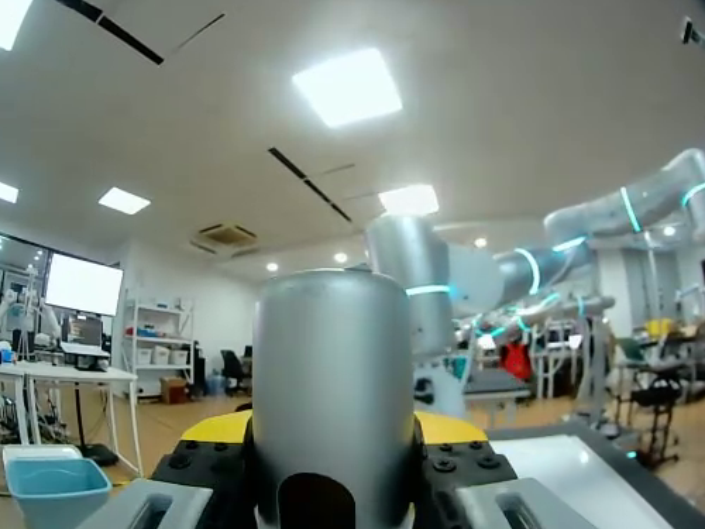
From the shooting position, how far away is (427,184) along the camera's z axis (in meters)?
3.04

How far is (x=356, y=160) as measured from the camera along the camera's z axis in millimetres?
2651

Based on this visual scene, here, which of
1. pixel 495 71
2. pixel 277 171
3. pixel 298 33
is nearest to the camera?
pixel 298 33

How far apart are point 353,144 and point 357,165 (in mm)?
331

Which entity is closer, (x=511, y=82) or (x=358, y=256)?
(x=511, y=82)

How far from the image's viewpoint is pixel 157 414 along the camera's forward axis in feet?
9.05

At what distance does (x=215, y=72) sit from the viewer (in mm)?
1515

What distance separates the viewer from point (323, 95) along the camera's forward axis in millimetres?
1781

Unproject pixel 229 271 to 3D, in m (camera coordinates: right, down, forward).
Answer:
(-2.430, 0.114, 5.552)

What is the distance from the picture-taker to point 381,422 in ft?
0.24

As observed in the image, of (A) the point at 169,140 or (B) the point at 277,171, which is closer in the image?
(A) the point at 169,140

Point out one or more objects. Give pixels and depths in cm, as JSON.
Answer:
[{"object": "silver inspection probe", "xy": [333, 419], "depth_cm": 6.9}]

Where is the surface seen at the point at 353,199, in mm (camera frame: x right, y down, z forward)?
(11, -745, 3376)

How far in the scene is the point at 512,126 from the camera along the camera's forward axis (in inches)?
80.42

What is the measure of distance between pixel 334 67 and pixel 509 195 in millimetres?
2517

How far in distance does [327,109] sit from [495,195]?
222.4 centimetres

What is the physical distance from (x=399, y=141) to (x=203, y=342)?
4.60 meters

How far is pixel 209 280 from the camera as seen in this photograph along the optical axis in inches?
202.07
